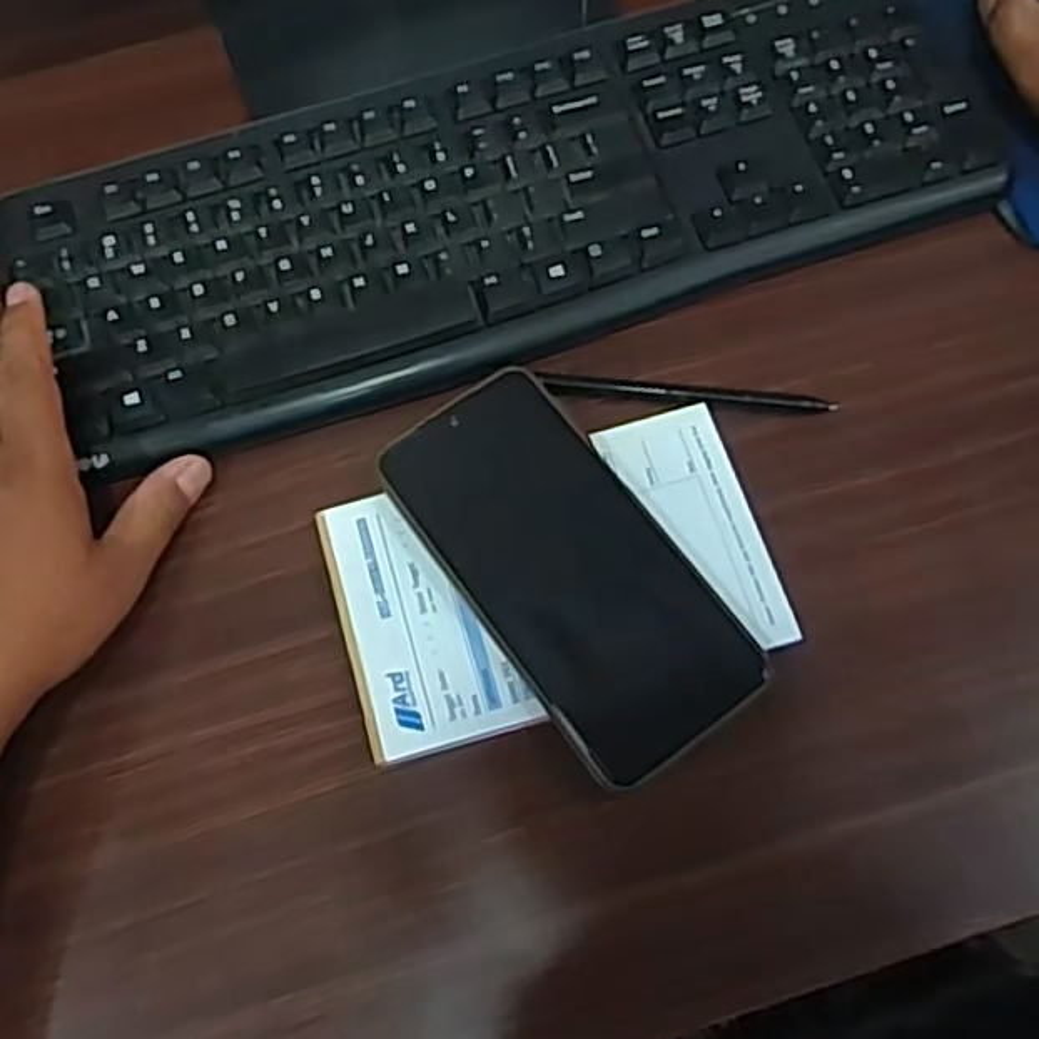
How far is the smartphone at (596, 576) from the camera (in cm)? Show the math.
Edge pixels: (447, 404), (697, 739)
Physical size across the line of sight ≈ 16.3 cm
Size in pixels = √((697 − 447)² + (739 − 404)²) = 418 px
Focal length ≈ 1020 px
Distance = focal length × physical size / size in pixels = 1020 × 16.3 / 418 = 39.8 cm
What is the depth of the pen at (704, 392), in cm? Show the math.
Edge pixels: (541, 382), (838, 407)
Physical size across the line of sight ≈ 12.6 cm
Size in pixels = √((838 − 541)² + (407 − 382)²) = 298 px
Distance = focal length × physical size / size in pixels = 1020 × 12.6 / 298 = 43.1 cm
